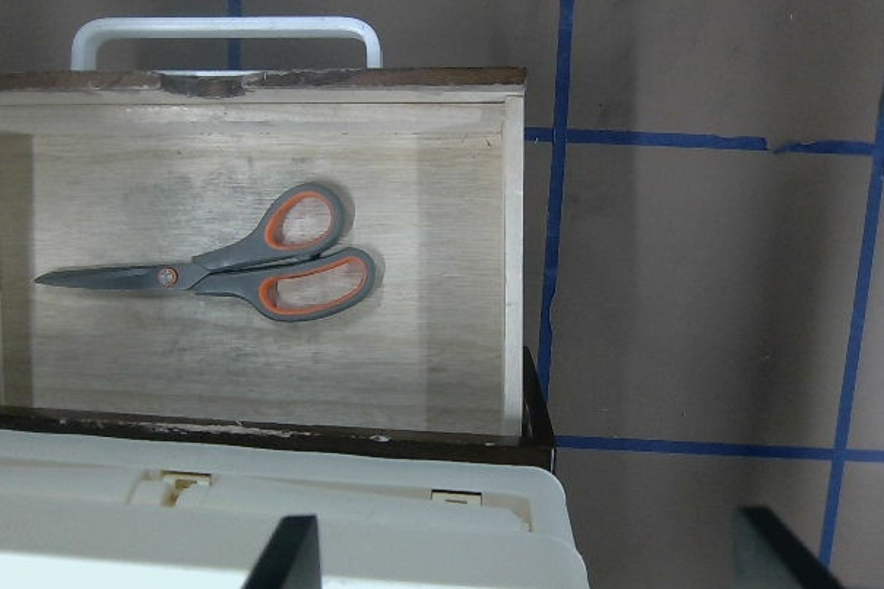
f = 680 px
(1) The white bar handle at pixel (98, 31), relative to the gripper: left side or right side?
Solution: left
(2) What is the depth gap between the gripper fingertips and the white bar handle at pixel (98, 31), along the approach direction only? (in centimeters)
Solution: 30.4 centimeters
